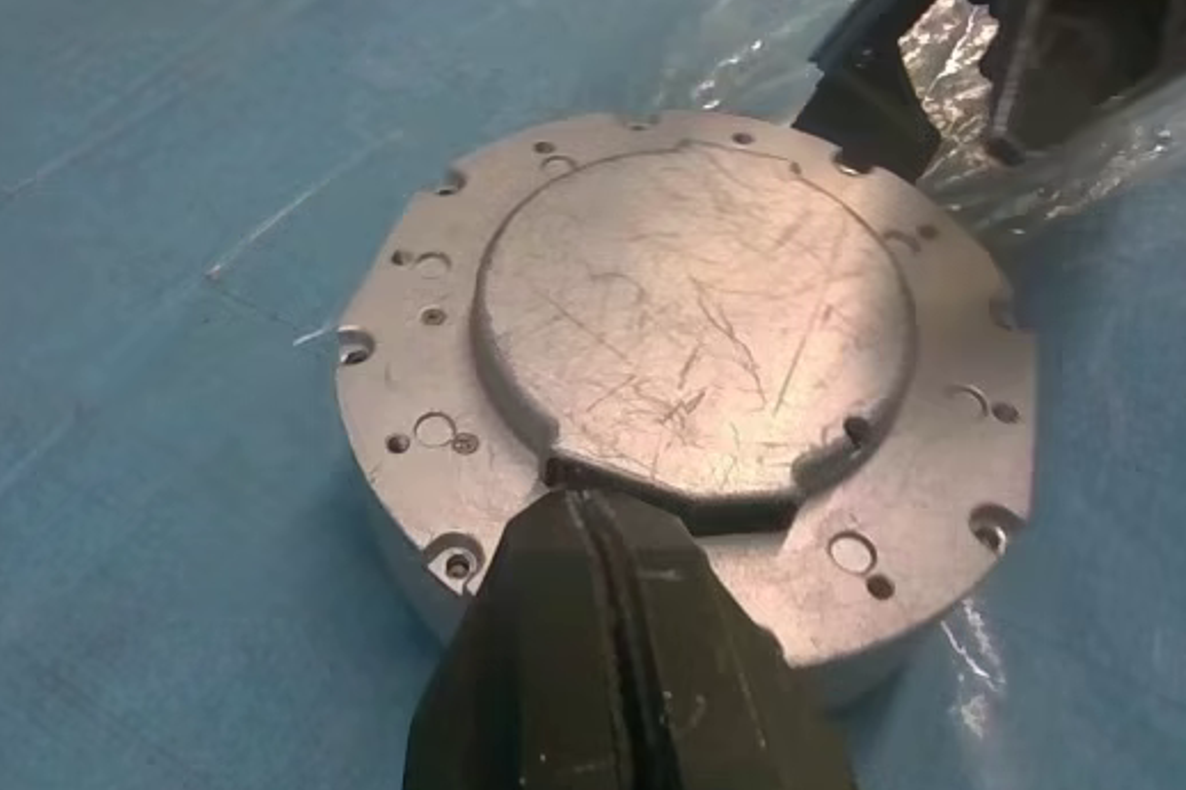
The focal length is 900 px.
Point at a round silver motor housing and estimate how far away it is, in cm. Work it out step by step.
Location: (729, 326)
Edges: (339, 332), (1031, 454)
Size in the image = sqrt((1031 - 339)^2 + (454 - 332)^2) = 703 px
Actual size: about 9.4 cm
Depth = focal length * actual size / size in the image = 900 * 9.4 / 703 = 12.0 cm
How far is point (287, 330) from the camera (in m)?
0.17
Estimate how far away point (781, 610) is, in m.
0.10
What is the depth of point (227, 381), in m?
0.17
